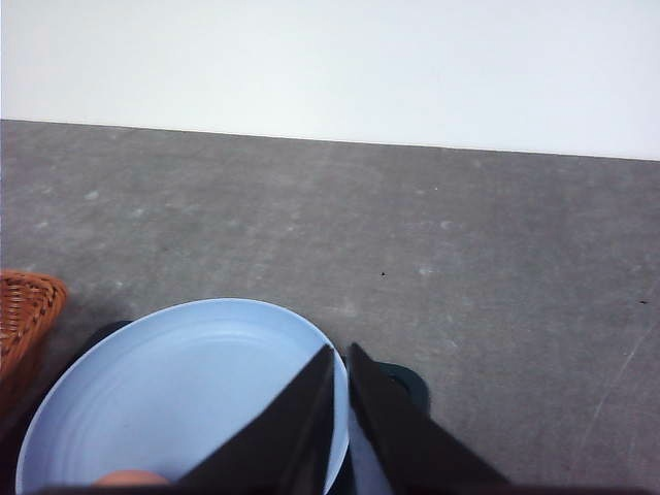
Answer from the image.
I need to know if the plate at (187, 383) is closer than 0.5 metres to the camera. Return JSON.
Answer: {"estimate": true}
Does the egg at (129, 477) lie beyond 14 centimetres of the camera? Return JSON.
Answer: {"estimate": true}
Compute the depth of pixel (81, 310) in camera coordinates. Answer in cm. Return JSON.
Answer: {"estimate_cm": 41.6}
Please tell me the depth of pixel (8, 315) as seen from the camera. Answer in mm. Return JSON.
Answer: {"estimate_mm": 361}
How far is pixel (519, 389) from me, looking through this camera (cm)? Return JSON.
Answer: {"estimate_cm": 33.9}
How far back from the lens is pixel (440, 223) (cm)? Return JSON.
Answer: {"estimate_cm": 51.4}
